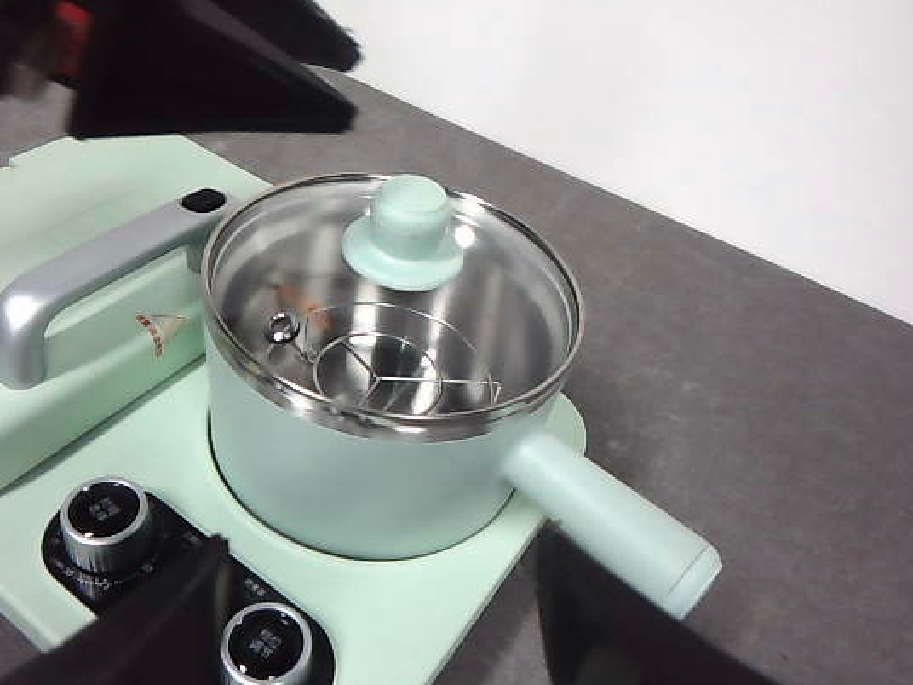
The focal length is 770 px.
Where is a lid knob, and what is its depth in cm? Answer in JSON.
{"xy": [399, 247], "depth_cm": 29.1}
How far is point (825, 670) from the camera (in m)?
0.38
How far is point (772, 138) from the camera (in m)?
0.60
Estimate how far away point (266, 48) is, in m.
0.23
